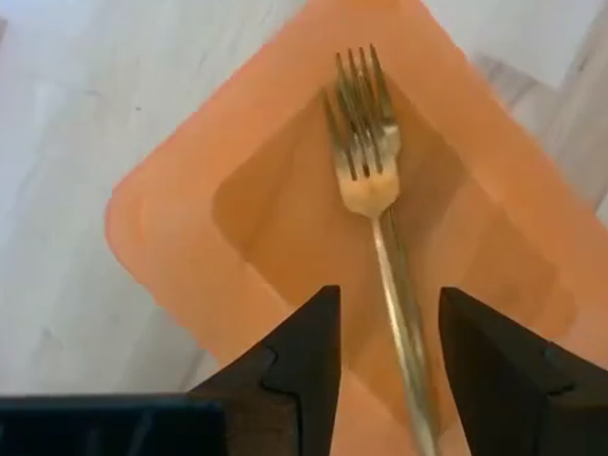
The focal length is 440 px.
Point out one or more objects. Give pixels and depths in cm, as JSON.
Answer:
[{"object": "gold fork", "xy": [373, 203], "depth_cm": 19.6}, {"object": "orange bin", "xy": [254, 213], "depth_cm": 21.0}]

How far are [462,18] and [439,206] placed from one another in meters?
0.09

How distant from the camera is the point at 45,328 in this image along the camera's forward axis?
0.23 metres

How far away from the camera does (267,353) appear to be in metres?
0.07

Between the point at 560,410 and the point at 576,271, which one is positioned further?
the point at 576,271

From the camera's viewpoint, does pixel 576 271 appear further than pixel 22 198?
No

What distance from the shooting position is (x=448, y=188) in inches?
7.76

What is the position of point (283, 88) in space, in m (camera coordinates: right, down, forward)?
(-0.009, -0.064, 0.201)

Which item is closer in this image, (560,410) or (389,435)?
(560,410)

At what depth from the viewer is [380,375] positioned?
0.21 metres

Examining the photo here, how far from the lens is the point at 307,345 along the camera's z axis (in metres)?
0.07

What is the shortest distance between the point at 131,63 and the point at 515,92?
17.6 centimetres

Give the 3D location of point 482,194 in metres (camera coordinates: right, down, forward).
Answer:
(0.083, -0.016, 0.196)

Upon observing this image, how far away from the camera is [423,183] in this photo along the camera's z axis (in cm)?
19.8

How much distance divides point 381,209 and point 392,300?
1.72 inches

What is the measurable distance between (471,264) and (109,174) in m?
0.18

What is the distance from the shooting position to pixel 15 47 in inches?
8.40

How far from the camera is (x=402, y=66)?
19.3 cm
